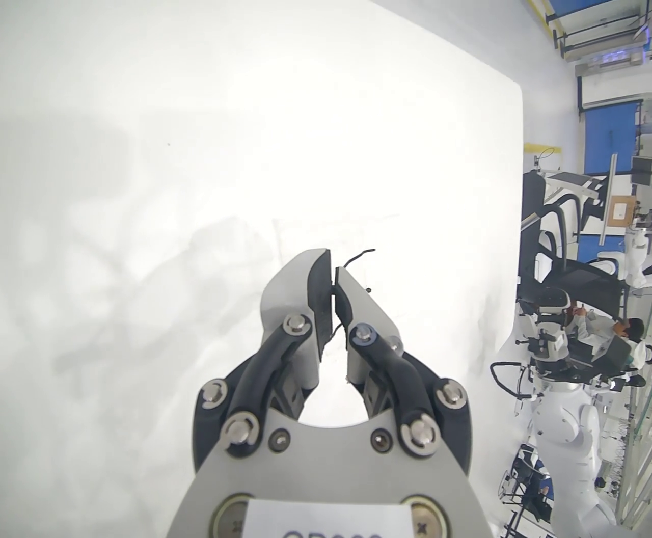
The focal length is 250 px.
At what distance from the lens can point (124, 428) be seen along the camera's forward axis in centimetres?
13.3

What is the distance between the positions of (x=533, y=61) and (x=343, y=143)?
12.190 ft

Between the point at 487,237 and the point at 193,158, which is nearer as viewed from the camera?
the point at 193,158

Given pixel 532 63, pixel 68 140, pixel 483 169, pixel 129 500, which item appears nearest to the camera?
pixel 68 140

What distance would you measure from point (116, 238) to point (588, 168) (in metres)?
6.54

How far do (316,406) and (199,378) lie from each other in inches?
4.67

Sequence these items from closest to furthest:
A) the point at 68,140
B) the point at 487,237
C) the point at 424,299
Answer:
the point at 68,140 < the point at 424,299 < the point at 487,237

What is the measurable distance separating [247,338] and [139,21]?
0.20 meters

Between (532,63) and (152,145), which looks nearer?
(152,145)

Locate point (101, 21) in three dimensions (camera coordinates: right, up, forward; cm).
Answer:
(-11.4, 12.2, 10.3)

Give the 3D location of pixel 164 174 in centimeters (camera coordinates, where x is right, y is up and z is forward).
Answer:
(-9.4, 5.3, 13.2)

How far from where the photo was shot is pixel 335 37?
188 millimetres

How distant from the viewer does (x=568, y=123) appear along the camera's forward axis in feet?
11.62

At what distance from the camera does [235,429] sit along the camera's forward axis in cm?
6.0

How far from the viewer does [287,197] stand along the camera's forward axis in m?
0.18

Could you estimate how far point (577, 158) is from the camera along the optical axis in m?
4.12

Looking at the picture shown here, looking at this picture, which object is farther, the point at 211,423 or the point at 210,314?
the point at 210,314

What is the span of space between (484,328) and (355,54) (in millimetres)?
519

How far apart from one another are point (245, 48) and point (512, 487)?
22.890ft

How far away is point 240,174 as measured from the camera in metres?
0.16

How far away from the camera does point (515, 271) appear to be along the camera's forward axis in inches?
22.87

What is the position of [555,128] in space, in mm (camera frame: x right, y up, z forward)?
(3050, 1923, 3063)

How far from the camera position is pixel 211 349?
16.1cm
